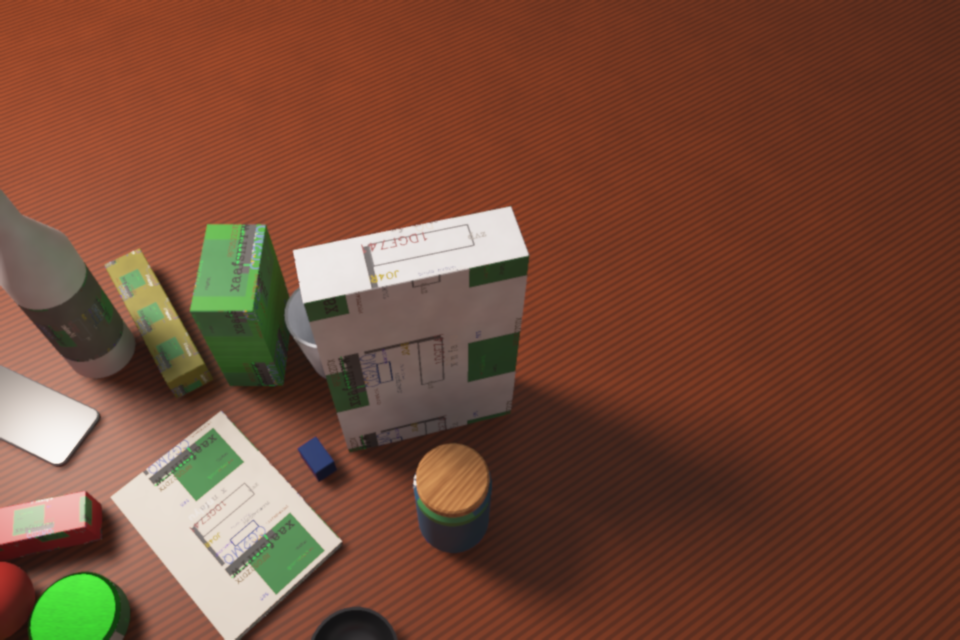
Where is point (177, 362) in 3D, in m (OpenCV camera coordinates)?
(-0.338, 0.047, 0.917)

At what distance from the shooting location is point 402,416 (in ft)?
2.839

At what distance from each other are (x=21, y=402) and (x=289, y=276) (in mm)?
330

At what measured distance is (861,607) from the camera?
0.833m

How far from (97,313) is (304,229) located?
0.284 meters

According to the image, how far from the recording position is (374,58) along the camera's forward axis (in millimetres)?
1235

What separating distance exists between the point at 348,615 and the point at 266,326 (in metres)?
0.304

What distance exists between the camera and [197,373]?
3.030 ft

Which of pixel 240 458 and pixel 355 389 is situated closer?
pixel 355 389

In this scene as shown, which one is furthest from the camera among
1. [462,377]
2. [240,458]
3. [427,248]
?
[240,458]

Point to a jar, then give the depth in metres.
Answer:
(453, 497), 0.753 metres

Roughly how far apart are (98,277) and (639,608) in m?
0.747

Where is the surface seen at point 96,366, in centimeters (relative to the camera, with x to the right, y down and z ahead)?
(-43.3, 5.3, 92.8)

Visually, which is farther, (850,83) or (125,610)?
(850,83)

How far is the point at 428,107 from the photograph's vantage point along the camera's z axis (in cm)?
118.4

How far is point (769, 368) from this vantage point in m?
0.973

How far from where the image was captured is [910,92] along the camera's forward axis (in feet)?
4.001

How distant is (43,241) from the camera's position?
30.85 inches
